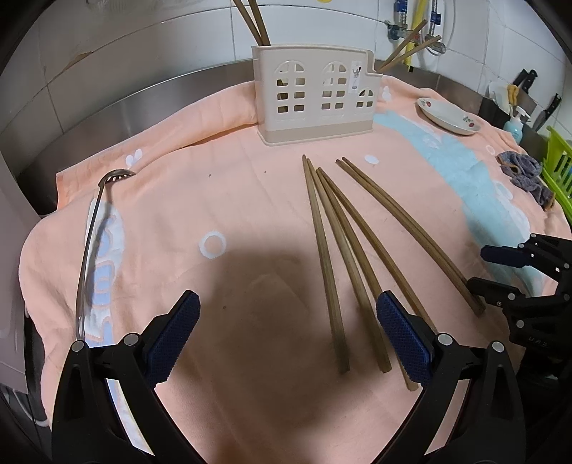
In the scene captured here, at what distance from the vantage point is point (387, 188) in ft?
0.772

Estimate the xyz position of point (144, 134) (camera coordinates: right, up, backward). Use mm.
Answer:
(-226, 152, -268)

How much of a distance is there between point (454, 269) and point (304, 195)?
0.562 ft

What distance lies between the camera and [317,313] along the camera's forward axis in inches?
5.83

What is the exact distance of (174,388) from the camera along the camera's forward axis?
0.354 feet

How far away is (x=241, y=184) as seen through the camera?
0.778ft

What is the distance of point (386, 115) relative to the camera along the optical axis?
39.5 centimetres

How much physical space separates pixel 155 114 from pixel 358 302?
36.6 cm

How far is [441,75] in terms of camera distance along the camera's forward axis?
1.444ft

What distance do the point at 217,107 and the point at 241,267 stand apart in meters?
0.255

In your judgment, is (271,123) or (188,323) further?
(271,123)

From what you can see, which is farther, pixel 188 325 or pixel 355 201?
pixel 355 201

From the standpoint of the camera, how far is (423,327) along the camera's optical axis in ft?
0.237

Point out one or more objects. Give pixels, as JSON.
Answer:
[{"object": "crumpled grey cloth", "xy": [525, 175]}]

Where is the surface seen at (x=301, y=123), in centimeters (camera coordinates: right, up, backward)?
(1.9, 14.9, -27.9)

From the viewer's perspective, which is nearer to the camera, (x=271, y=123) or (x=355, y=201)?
(x=355, y=201)

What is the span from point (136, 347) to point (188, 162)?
0.260 meters

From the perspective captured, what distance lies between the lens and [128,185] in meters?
0.227
